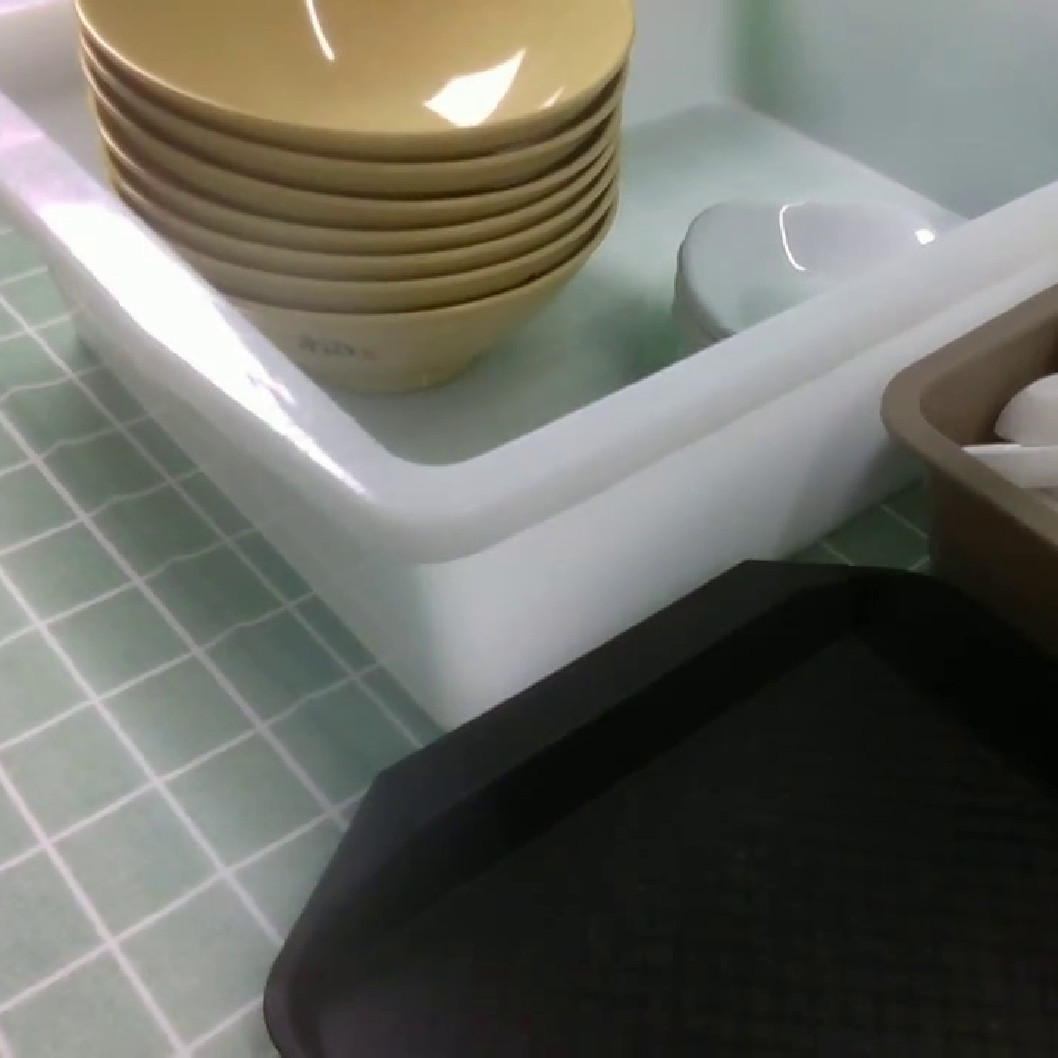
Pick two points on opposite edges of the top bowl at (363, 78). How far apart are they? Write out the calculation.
Actual span ≈ 16.9 cm
Opposite edges: (141, 80), (610, 80)
Span in the image = 610 - 141 = 469 px
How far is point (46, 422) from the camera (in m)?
0.60
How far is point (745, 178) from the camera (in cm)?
78.4
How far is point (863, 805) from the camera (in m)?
0.47
